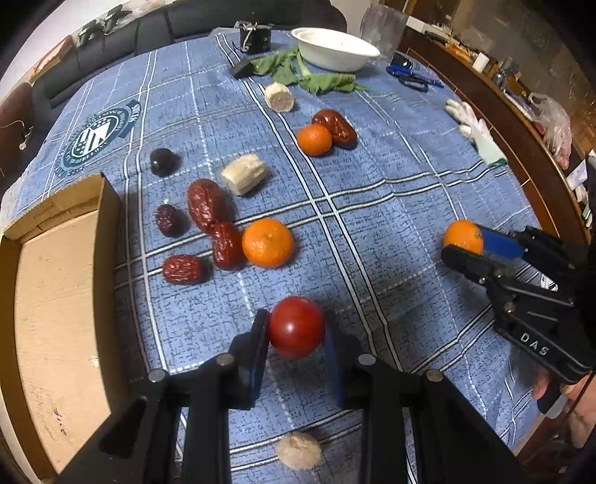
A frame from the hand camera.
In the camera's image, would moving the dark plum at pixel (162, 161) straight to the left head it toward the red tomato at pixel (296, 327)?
no

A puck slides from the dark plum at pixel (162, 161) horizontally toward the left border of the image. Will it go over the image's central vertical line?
no

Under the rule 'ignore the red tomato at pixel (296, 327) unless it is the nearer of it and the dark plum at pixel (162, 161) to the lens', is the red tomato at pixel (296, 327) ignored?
no

